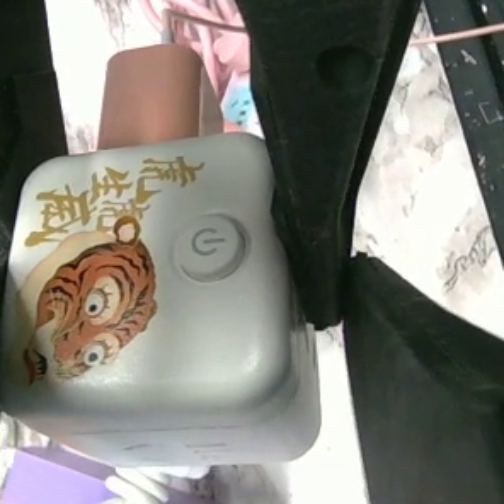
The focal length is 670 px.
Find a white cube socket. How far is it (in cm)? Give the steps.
Location: (155, 344)
Endpoints: (4, 315), (292, 294)
Apparent size = sqrt((292 - 4)^2 + (315 - 294)^2) = 289 px
Actual size ≈ 5.4 cm
Distance from the camera = focal length * actual size / apparent size = 670 * 5.4 / 289 = 12.5 cm
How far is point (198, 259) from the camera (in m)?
0.120
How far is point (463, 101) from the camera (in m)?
0.384
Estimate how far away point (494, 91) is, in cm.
37.9
